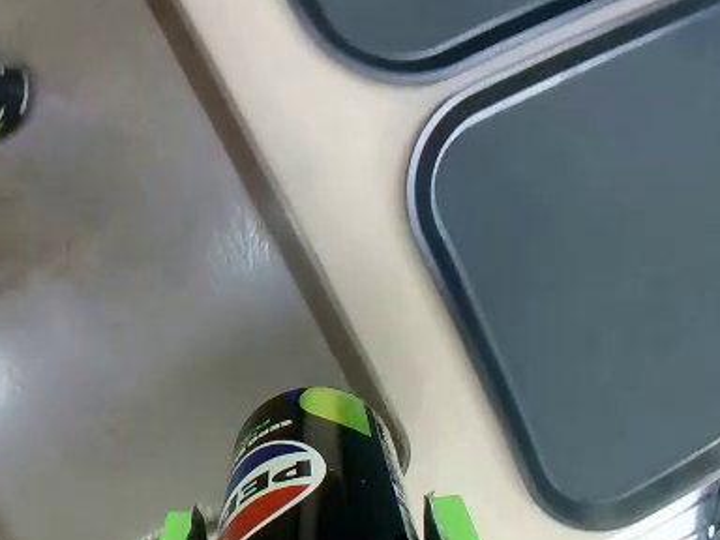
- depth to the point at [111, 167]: 34.0 cm
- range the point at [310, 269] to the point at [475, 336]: 9.5 cm
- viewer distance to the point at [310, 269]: 35.1 cm
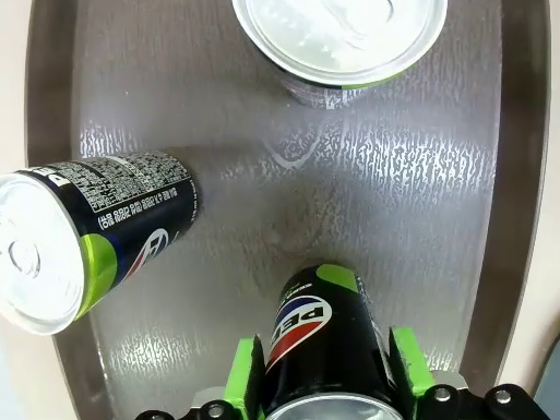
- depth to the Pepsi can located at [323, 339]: 12.9 cm
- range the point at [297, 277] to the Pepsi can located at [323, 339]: 8.7 cm
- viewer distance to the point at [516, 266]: 19.4 cm
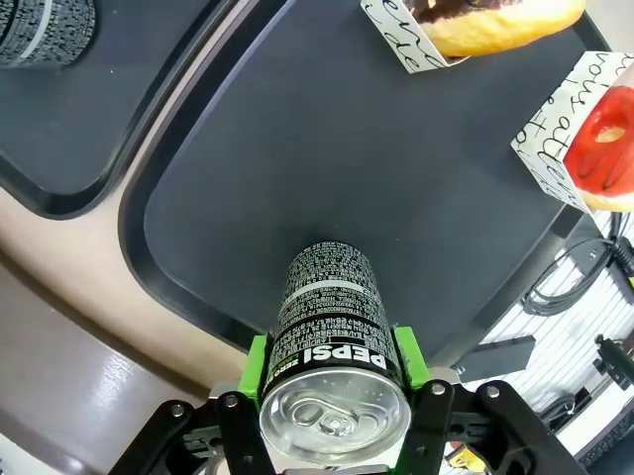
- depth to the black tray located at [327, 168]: 20.8 cm
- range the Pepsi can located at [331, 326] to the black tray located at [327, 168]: 11.3 cm
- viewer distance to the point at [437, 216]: 22.5 cm
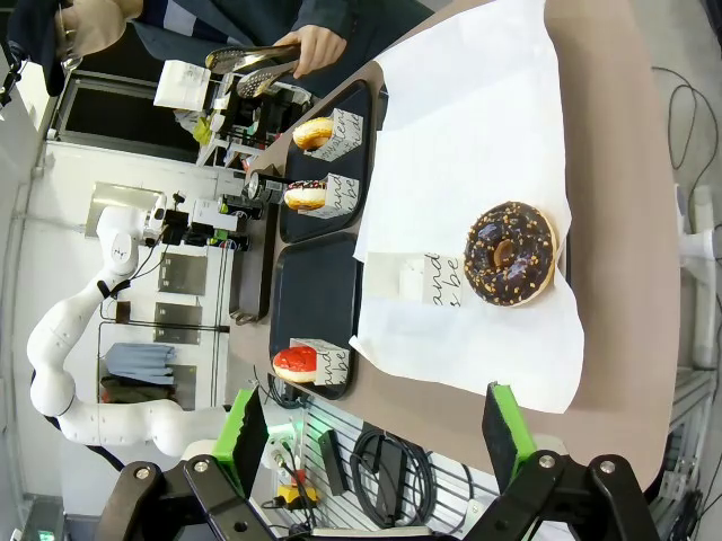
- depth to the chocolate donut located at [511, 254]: 32.7 cm
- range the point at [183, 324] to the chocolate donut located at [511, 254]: 342.9 cm
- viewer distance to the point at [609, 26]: 28.5 cm
